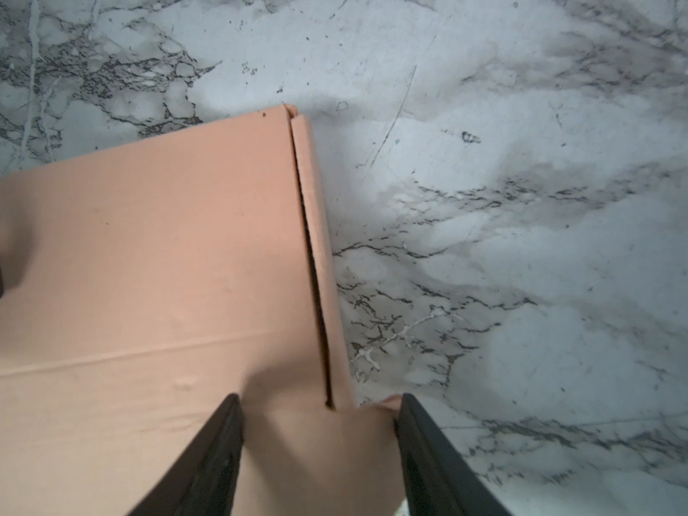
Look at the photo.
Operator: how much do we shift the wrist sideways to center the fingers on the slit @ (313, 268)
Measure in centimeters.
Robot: 0.2 centimetres left
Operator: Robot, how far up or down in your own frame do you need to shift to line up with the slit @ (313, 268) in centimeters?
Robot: 3.5 centimetres up
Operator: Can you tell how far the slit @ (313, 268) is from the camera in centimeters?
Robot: approx. 10.2 centimetres
